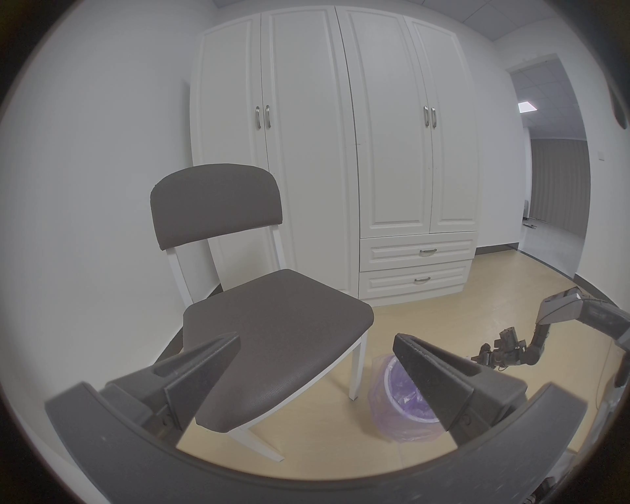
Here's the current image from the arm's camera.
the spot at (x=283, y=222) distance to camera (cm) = 79.7
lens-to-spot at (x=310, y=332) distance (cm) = 30.7
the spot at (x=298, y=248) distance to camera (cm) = 84.4
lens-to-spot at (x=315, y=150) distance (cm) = 67.9
